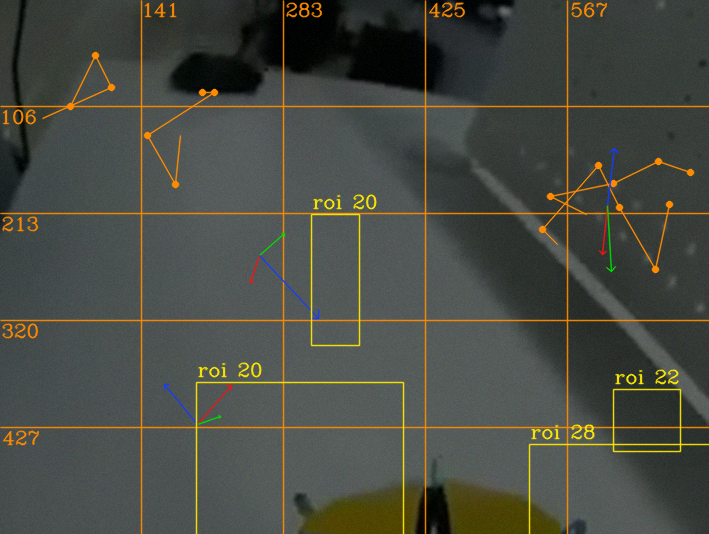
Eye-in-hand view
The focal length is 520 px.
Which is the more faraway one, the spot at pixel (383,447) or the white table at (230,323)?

The white table at (230,323).

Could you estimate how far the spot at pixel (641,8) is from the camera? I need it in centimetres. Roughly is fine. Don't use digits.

Twenty-eight centimetres.

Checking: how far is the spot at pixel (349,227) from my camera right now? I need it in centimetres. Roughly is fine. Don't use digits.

Thirty-five centimetres.

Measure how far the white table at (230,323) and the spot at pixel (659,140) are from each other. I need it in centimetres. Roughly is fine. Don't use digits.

Twenty-eight centimetres.

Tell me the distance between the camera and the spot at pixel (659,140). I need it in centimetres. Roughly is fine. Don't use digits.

Twenty-eight centimetres.

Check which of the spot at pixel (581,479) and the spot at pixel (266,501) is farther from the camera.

The spot at pixel (581,479).

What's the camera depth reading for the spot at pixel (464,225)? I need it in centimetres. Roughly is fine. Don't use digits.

Thirty-nine centimetres.

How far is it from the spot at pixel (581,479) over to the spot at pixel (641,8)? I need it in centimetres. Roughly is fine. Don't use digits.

Thirty centimetres.

